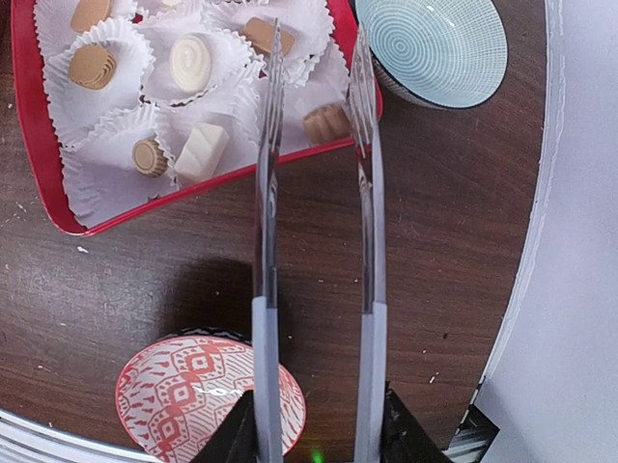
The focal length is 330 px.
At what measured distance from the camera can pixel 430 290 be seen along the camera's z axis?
0.835ft

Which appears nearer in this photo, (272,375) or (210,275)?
(272,375)

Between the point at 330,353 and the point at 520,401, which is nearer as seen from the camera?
the point at 330,353

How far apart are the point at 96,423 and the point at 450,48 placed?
0.417 meters

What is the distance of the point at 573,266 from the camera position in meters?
0.251

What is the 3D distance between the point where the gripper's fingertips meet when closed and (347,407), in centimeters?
19.5

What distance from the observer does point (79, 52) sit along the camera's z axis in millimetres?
146

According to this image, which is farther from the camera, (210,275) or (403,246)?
(403,246)

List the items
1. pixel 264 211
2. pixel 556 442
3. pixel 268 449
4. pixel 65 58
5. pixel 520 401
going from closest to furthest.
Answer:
pixel 268 449, pixel 264 211, pixel 65 58, pixel 556 442, pixel 520 401

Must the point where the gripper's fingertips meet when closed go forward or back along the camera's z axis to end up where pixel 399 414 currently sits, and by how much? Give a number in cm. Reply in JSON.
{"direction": "back", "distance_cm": 1.9}

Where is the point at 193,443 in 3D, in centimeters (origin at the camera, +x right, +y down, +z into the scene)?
(-8.7, 15.5, 19.1)

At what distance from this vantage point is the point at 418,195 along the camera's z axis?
0.238 meters

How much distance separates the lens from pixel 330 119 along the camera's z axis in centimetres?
18.3

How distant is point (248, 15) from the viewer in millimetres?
167

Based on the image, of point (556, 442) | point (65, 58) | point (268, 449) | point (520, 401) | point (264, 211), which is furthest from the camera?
point (520, 401)

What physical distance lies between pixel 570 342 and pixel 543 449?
0.417 ft

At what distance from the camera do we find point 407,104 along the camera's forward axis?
0.735ft

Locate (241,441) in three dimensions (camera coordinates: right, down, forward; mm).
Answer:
(-17, 51, 67)

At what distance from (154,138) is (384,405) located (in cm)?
18.5

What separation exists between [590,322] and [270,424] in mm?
309

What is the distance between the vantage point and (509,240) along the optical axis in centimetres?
26.9

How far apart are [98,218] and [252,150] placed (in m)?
0.102

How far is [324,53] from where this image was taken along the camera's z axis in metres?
0.176

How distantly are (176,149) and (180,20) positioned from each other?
0.273 ft

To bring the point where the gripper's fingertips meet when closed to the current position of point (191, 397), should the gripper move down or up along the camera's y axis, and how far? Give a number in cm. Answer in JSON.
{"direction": "down", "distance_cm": 7.0}

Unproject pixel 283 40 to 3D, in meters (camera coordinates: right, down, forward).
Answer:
(-0.018, -0.114, 0.174)

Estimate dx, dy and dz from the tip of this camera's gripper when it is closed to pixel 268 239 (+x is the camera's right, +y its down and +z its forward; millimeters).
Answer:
(-14, -52, 0)
